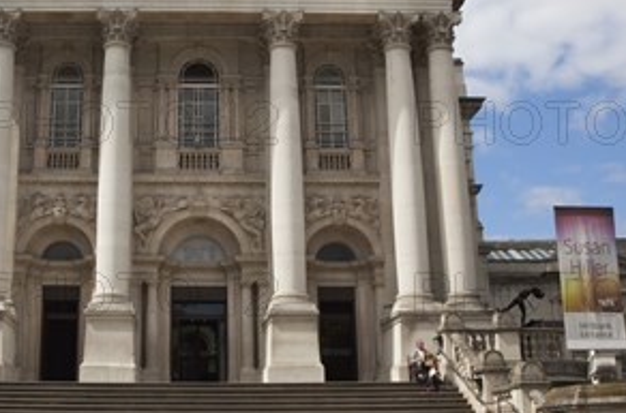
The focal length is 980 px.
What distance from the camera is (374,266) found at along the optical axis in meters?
33.6

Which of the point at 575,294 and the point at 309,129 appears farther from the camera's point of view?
the point at 309,129

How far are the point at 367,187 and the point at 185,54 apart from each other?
8.07 metres

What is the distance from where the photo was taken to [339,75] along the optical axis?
3584 cm

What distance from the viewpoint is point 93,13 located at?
106 feet

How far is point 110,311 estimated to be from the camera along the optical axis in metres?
29.0

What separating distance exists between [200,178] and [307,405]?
37.5 ft

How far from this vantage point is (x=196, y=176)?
110ft

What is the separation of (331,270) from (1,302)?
11124mm

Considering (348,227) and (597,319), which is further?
(348,227)

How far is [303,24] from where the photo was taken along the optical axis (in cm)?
3412

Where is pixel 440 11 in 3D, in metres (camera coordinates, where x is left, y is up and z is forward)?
(-4.29, 6.64, 33.73)

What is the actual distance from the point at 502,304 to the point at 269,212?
15110mm

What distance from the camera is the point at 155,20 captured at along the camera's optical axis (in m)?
33.0

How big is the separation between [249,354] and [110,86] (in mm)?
9978

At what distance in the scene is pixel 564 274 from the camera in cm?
2788

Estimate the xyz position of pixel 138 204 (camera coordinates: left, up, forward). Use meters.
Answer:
(5.95, 0.07, 32.94)

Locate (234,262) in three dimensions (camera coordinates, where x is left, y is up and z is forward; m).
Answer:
(2.66, -1.89, 33.12)

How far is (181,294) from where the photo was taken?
33.1m

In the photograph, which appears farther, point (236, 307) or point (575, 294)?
point (236, 307)

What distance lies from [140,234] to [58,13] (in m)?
7.98
